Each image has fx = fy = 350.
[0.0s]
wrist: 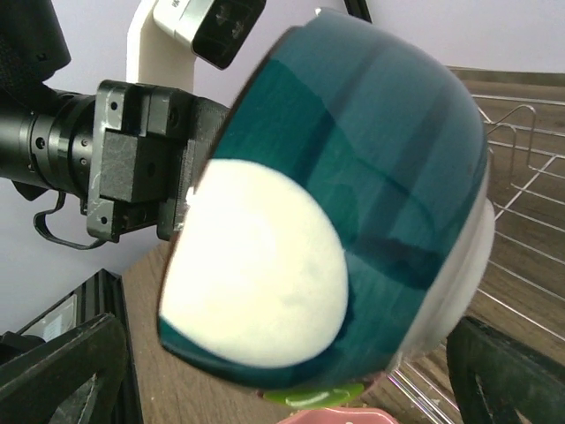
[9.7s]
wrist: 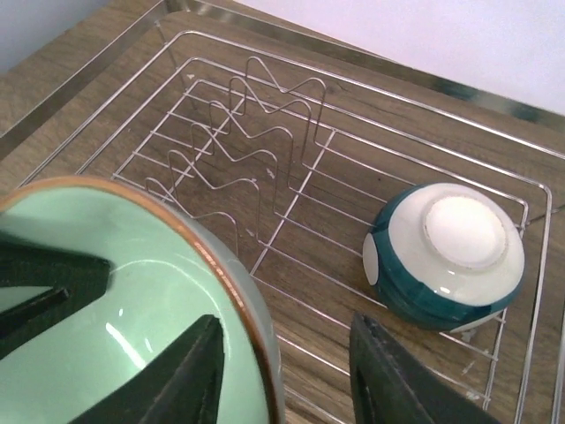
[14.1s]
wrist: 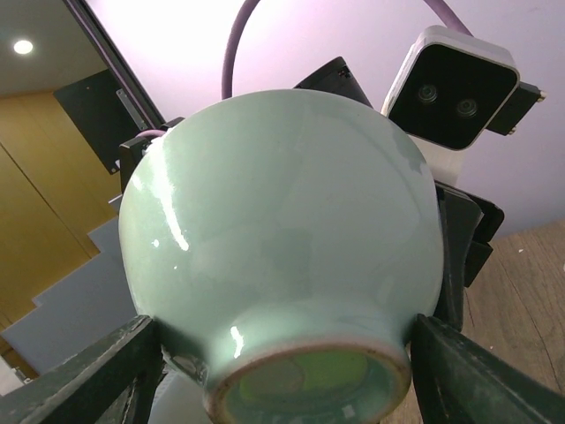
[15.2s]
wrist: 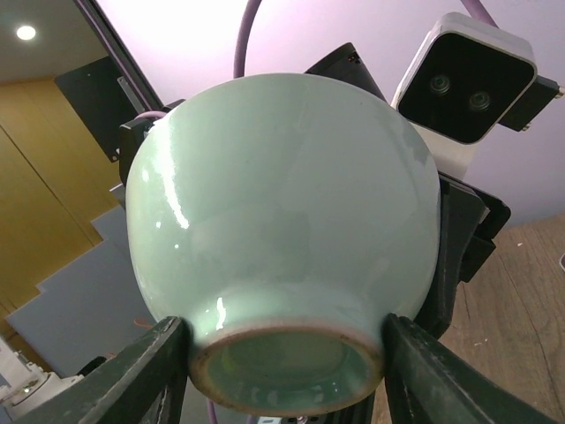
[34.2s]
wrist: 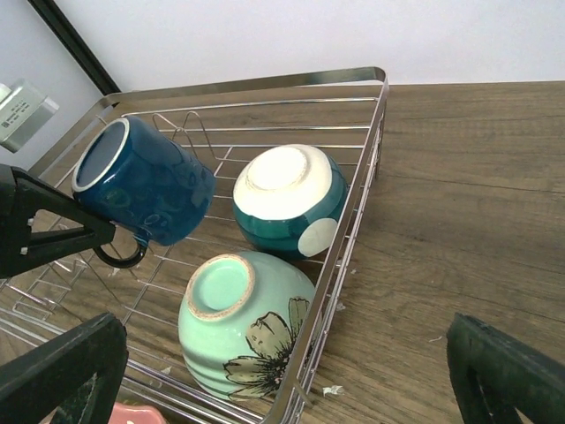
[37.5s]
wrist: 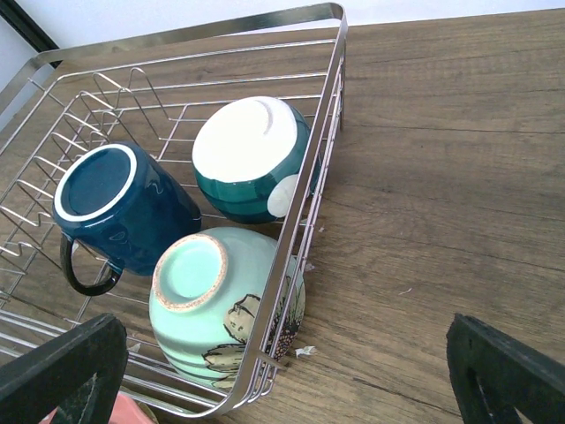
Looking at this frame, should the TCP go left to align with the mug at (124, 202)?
yes
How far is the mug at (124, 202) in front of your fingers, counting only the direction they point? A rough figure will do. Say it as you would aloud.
fifteen centimetres
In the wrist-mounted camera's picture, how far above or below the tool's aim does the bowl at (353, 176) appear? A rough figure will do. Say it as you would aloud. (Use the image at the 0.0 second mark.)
up five centimetres
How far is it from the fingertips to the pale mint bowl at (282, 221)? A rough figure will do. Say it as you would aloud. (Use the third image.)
three centimetres
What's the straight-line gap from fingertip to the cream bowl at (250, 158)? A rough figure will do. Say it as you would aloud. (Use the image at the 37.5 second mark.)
nineteen centimetres
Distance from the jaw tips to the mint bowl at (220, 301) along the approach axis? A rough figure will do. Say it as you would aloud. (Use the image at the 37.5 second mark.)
ten centimetres
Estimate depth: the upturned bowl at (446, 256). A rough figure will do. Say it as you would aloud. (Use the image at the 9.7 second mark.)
twenty-two centimetres
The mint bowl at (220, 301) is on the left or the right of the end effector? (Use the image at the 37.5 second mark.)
left
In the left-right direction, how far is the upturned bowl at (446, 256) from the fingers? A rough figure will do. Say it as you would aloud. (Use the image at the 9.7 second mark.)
right ten centimetres
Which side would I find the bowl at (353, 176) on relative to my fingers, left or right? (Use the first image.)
right
